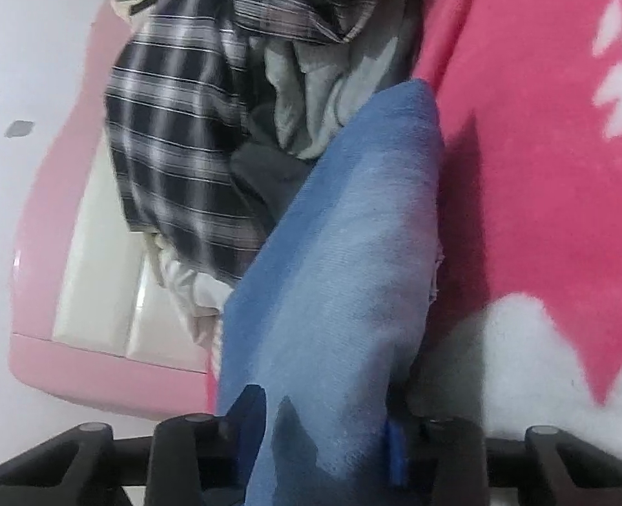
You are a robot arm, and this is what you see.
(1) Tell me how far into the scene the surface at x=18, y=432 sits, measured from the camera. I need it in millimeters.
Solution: 1030 mm
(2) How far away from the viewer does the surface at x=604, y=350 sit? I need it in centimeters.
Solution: 10.8 cm
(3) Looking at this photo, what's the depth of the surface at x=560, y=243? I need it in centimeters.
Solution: 13.7 cm
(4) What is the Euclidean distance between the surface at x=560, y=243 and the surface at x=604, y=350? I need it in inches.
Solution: 1.6 in
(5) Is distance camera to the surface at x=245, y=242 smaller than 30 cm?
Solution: No
